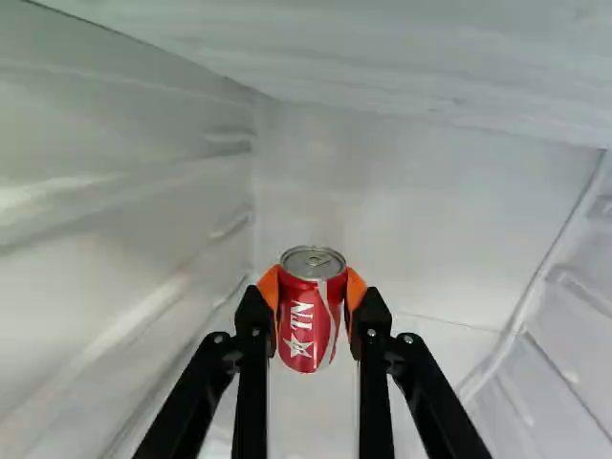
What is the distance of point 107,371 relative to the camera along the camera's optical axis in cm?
12.6

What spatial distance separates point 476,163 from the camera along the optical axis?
243 mm

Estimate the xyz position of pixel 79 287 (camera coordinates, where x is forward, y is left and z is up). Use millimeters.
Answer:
(107, 115, -23)

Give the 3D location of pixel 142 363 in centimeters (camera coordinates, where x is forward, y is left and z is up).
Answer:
(15.5, 12.1, -8.6)

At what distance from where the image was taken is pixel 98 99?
9.8 centimetres

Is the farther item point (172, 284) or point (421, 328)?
point (421, 328)

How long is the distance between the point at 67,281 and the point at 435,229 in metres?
0.313

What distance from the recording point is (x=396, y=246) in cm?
28.9

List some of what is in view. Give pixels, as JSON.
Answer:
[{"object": "red drink can", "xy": [309, 335]}]

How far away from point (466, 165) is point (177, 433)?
30.9 cm

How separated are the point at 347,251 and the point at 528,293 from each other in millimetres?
232

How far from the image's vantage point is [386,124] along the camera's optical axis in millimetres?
244

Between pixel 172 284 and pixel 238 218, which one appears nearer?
pixel 172 284

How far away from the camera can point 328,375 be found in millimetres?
346

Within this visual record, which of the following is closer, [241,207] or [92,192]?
[92,192]

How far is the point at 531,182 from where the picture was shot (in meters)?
0.241

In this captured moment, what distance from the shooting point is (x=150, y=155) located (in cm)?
13.2

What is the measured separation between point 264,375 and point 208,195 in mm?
155
